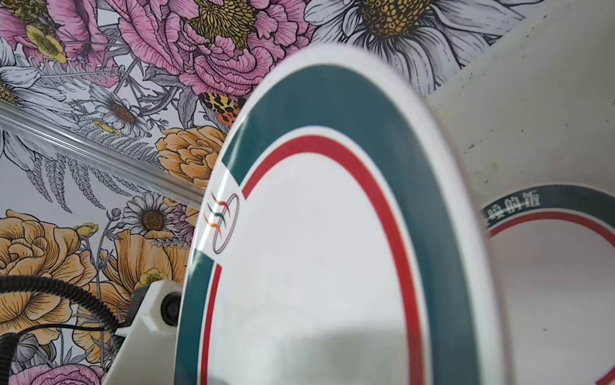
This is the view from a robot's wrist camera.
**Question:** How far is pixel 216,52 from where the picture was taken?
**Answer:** About 0.53 metres.

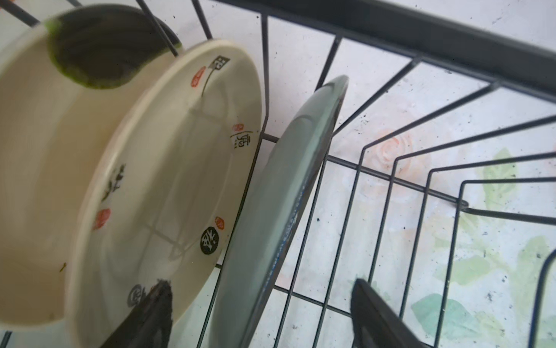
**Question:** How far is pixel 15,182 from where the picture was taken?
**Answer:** About 0.10 metres.

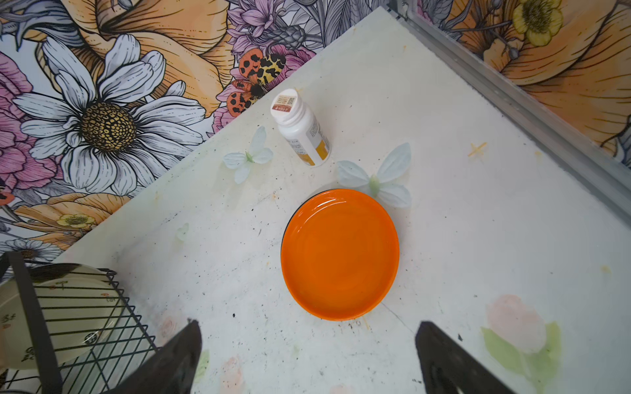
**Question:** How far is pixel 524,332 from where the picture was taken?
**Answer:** About 0.20 metres.

